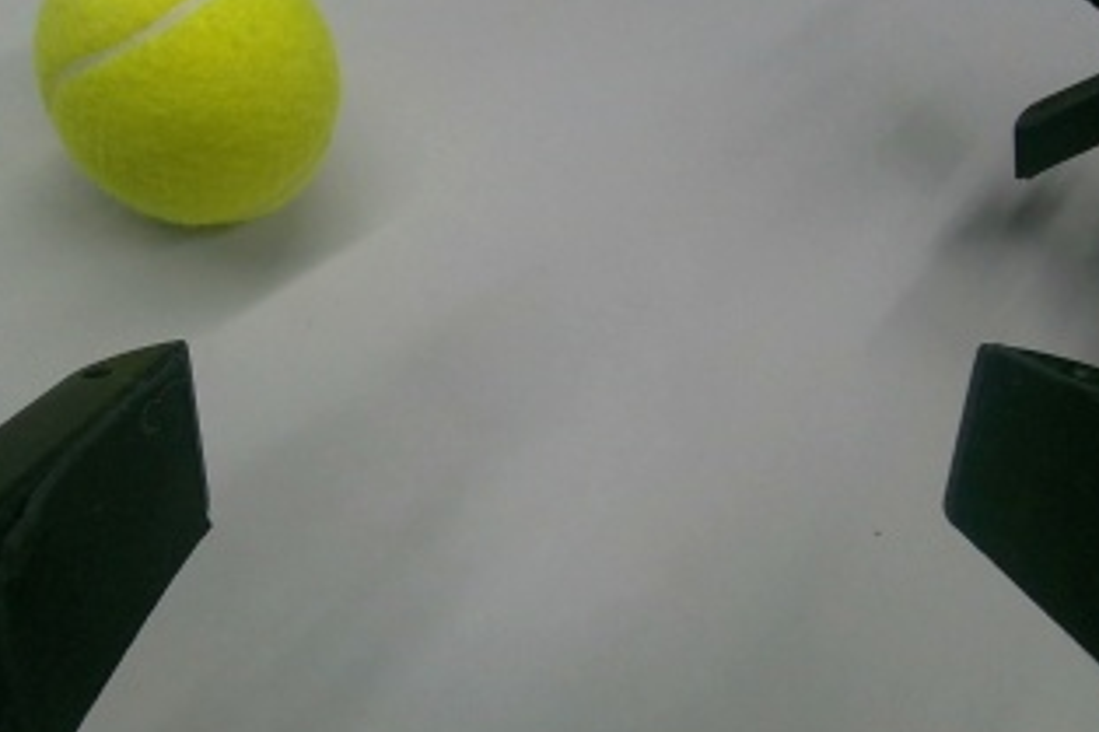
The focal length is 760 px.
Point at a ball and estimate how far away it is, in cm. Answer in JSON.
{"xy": [187, 82], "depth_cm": 15.0}
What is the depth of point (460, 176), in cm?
23.0
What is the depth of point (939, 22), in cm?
34.1
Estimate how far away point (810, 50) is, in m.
0.307
